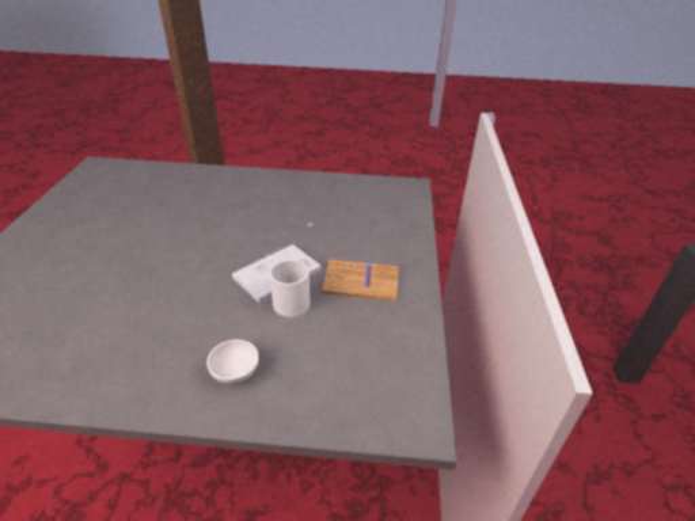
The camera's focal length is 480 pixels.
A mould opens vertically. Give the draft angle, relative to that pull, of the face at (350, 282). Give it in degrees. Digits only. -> 90
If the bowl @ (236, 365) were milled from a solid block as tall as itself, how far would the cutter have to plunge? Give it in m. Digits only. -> 0.031
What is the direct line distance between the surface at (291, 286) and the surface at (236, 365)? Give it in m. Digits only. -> 0.188
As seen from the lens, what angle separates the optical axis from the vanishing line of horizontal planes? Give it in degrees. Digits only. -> 39
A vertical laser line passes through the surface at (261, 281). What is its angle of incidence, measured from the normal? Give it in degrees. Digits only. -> 0
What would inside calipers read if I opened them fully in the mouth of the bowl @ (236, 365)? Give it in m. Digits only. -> 0.089
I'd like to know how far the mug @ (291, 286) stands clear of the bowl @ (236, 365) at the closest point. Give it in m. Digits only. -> 0.122
